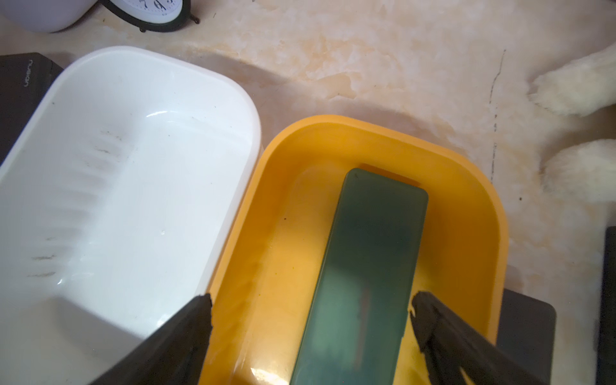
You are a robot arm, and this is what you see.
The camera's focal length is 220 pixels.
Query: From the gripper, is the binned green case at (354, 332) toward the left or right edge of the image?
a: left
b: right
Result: b
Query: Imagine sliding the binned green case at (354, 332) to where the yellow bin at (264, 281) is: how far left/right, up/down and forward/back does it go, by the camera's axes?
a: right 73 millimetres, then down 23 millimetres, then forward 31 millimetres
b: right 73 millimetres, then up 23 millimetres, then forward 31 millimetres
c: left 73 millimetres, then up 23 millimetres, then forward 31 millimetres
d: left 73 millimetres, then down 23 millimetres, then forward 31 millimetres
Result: c
